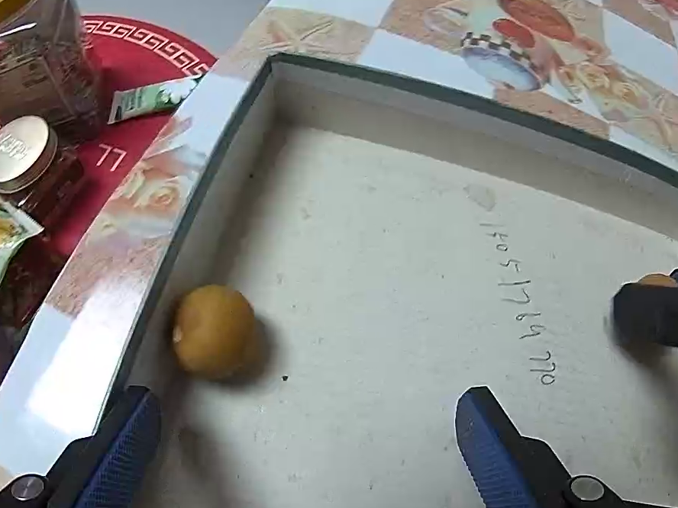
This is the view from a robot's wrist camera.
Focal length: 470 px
Query: Which lies at a shorter distance from the camera: the small tan round fruit or the shallow white box?
Result: small tan round fruit
Query: I'm wondering whether the small tan round fruit is less wide than 60mm. (yes/no)
Result: Yes
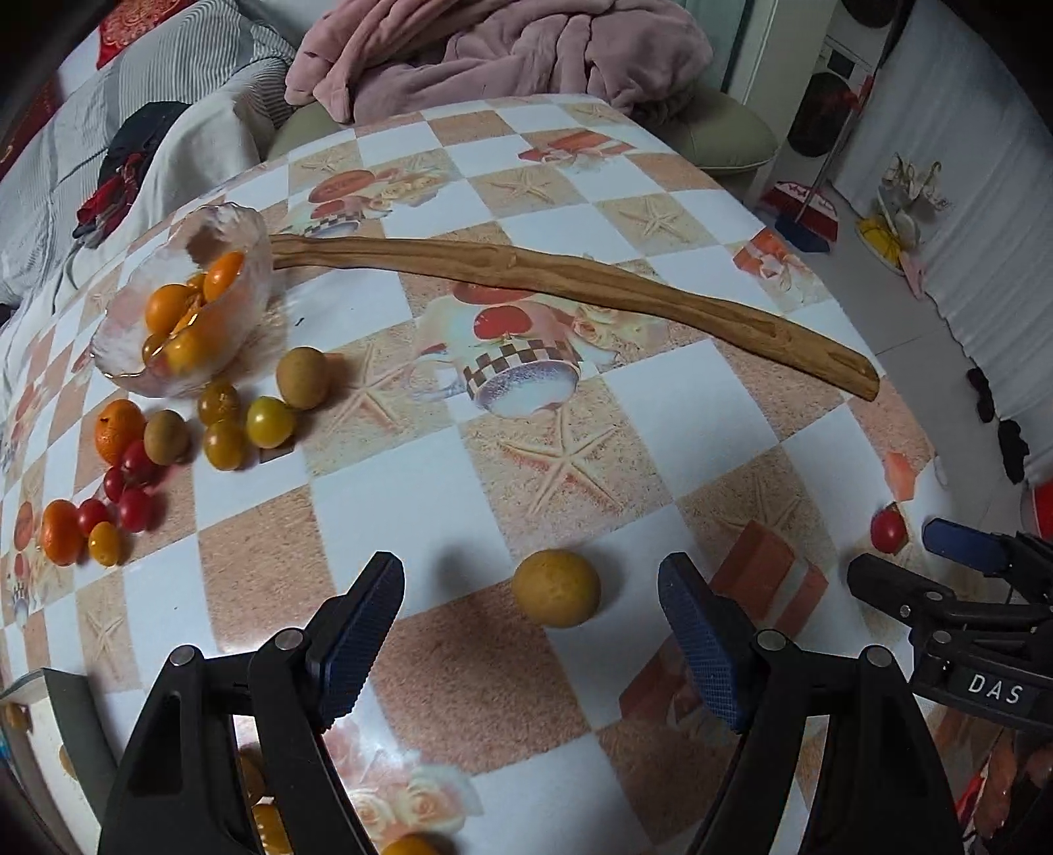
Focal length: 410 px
Query: I'm wondering whether the round yellow-brown fruit is less wide than 60mm. (yes/no)
Result: Yes
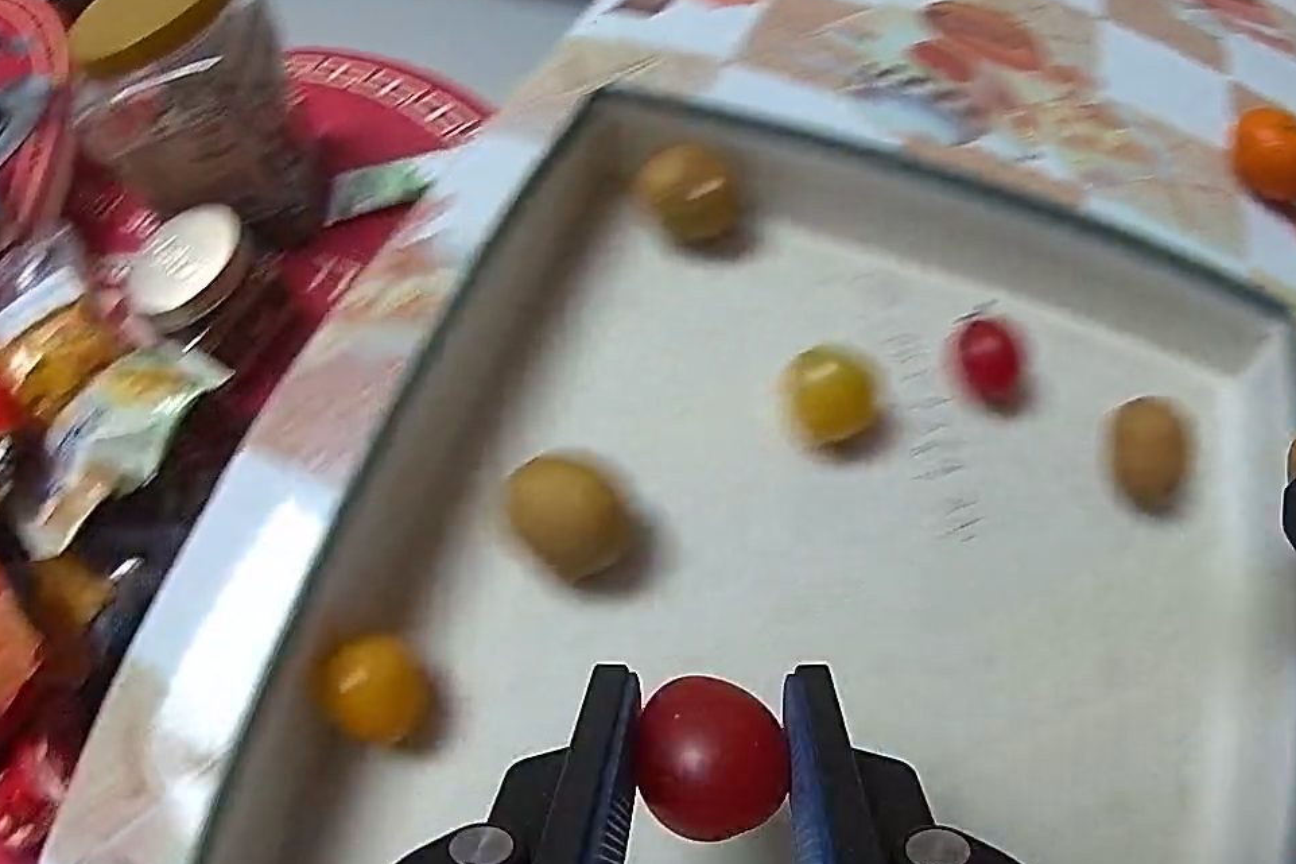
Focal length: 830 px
Query: I'm wondering whether the yellow tomato at (830,392) is less wide than 34mm. (yes/no)
Result: Yes
